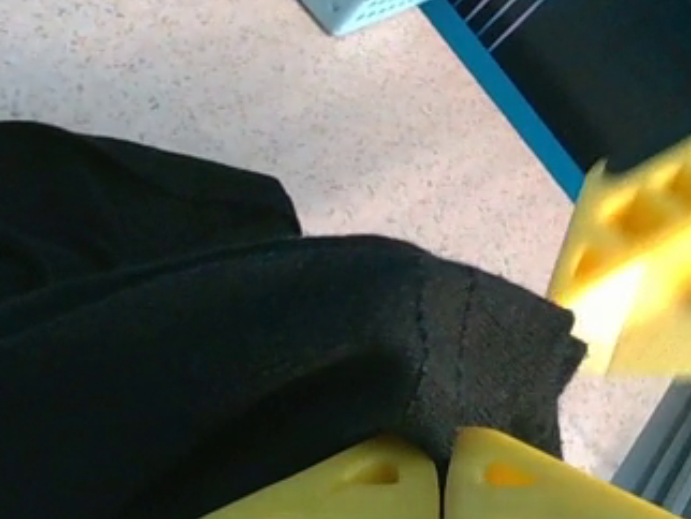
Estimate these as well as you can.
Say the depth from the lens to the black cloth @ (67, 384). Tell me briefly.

Depth: 9.8 cm.

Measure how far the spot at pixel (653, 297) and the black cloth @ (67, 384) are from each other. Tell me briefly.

Straight line: 10.3 cm.

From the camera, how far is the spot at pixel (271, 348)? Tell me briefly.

Roughly 9.2 cm from the viewpoint.

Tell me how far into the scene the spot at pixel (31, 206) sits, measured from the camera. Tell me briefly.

Depth: 40.5 cm.

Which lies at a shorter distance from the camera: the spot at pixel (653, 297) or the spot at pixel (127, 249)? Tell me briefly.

Going with the spot at pixel (653, 297).

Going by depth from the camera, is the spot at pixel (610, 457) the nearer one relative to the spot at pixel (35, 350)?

no

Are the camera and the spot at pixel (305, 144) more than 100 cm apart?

no

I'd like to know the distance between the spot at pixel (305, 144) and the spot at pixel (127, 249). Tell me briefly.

The distance is about 17.7 cm.

